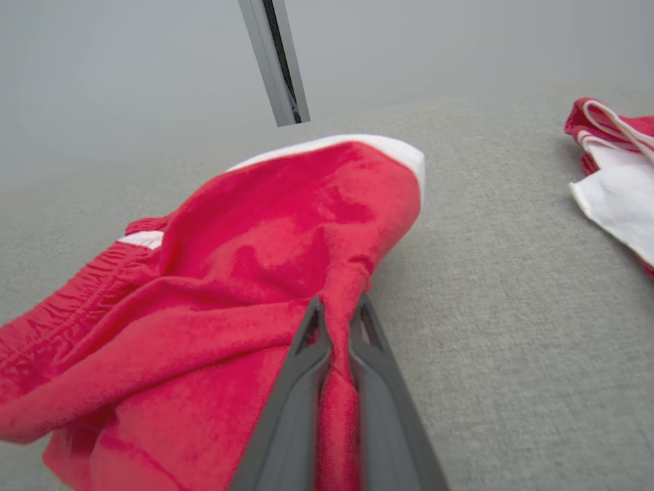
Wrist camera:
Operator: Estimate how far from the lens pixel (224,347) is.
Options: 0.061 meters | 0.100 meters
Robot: 0.100 meters
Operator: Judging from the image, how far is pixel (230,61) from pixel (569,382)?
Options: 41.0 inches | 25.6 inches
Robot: 25.6 inches
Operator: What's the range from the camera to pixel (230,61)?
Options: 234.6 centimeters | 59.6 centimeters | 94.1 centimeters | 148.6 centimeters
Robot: 59.6 centimeters
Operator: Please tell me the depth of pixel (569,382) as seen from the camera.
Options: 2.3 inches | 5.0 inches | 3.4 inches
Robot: 5.0 inches
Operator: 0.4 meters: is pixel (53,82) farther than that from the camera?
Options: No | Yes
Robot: Yes
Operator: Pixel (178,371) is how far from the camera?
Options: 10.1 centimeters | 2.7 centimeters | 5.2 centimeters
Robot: 10.1 centimeters
